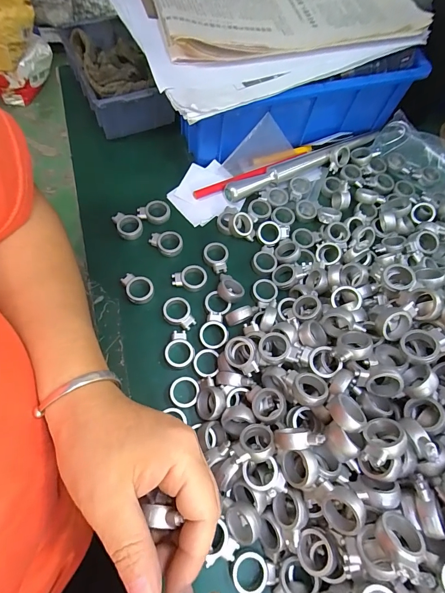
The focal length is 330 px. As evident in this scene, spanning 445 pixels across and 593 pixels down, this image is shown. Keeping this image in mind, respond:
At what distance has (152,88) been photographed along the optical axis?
36.1cm

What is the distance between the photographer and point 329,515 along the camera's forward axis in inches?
8.25

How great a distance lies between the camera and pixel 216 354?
0.295m

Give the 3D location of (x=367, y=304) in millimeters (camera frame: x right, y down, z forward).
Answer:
(128, 7, 290)

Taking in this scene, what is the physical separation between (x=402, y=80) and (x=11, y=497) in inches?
20.20

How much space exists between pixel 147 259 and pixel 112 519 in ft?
0.772

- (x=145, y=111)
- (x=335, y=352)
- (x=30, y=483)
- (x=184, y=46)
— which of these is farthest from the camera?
(x=145, y=111)

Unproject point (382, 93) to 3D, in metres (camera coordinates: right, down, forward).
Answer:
(0.185, -0.234, 0.377)

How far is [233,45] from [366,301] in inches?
11.08

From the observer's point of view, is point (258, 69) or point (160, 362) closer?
point (160, 362)

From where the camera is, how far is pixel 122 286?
1.048ft

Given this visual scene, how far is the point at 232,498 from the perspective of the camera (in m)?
0.247

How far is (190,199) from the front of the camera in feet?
1.206

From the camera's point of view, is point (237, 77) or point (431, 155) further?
point (431, 155)

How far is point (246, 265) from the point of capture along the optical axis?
34.4cm

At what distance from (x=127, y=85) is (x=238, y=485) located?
0.405m

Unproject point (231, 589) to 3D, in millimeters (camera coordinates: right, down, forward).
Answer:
(6, 214, 239)

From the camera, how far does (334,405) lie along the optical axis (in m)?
0.227

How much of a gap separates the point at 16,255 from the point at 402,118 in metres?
0.460

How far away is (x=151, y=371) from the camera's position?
0.966ft

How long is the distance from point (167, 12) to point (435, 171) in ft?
1.162

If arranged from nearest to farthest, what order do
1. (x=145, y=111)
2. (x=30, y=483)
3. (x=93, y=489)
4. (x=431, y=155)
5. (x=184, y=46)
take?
(x=93, y=489) → (x=30, y=483) → (x=184, y=46) → (x=145, y=111) → (x=431, y=155)
